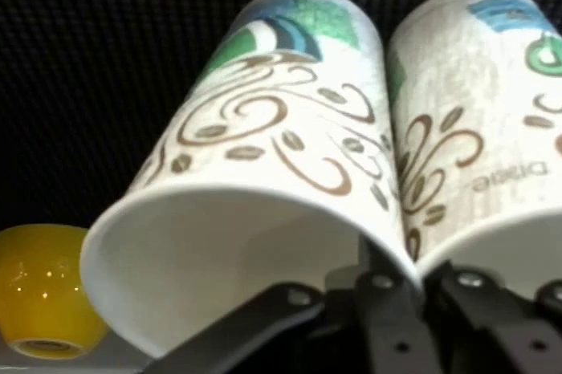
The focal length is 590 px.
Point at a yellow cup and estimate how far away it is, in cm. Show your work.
Pixel: (31, 298)
Edge pixels: (6, 229), (34, 356)
Apparent size = √((34 - 6)² + (356 - 229)²) = 130 px
Actual size ≈ 8.0 cm
Depth = focal length · actual size / apparent size = 590 · 8.0 / 130 = 36.3 cm
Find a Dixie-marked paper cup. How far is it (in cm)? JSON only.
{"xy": [545, 200], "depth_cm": 13.1}
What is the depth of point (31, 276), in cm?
33.4
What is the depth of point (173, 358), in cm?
10.2
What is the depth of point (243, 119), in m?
0.148
